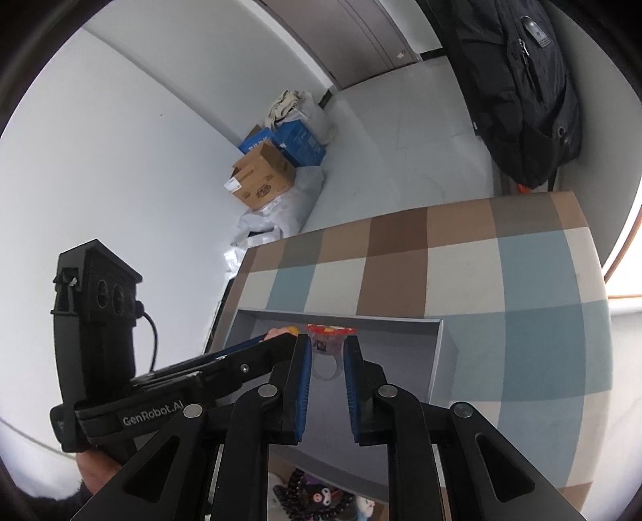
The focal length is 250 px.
The depth of the point at column 476, row 364 is 14 cm.
The scene depth at the point at column 281, row 439 is 6 cm.
The distance from the camera to the point at column 401, row 280 is 21 cm.
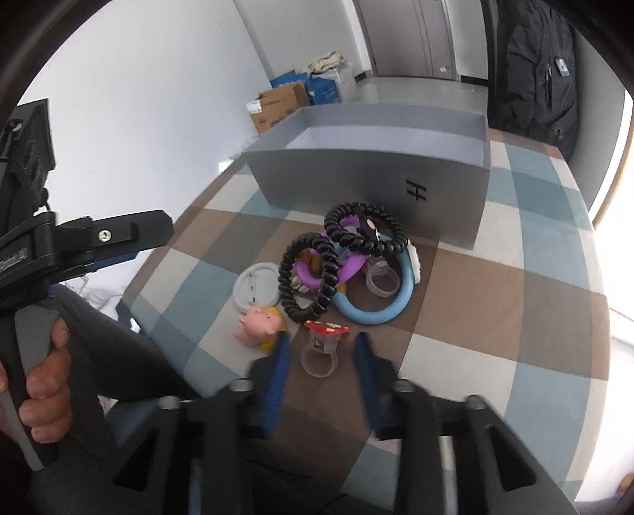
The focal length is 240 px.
The depth of the point at column 369, row 75 is 185 cm.
The scene depth at the point at column 249, row 131 is 107 cm.
The distance from the camera to the point at column 400, row 284 is 14 cm.
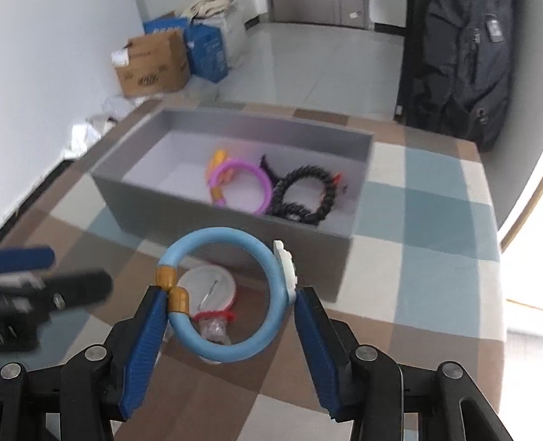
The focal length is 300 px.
The depth of the point at column 186, row 379 is 15 cm.
The scene depth at the point at column 14, row 300 is 9 cm.
The distance from the camera to the point at column 225, row 112 is 23 cm.
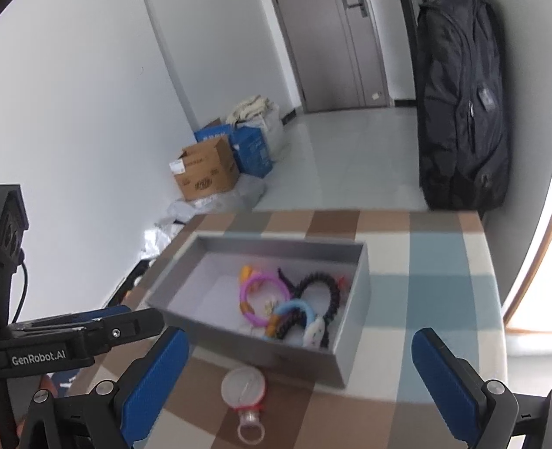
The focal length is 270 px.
The depth of the point at column 216, row 174 is 119 cm.
The scene depth at the point at column 75, row 211 is 84 cm.
The distance from the camera to the point at column 448, row 45 is 26 cm.
